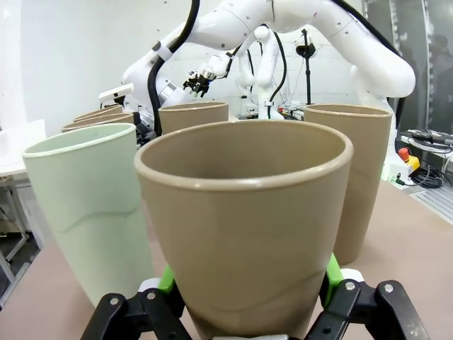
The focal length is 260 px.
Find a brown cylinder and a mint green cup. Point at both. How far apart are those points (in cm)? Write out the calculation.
Brown cylinder: pixel (182, 116), depth: about 27.3 cm
Mint green cup: pixel (81, 170), depth: about 12.9 cm
Difference in the image plane: about 7.0 cm
Depth difference = 27.3 - 12.9 = 14.4 cm
Straight-line distance = sqrt(difference in the image plane^2 + depth difference^2) = sqrt(7.0^2 + 14.4^2) = 16.0 cm
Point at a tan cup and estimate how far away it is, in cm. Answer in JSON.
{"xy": [244, 203], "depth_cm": 6.0}
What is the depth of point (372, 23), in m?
3.291
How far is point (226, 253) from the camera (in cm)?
6.8
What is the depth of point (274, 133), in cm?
12.2
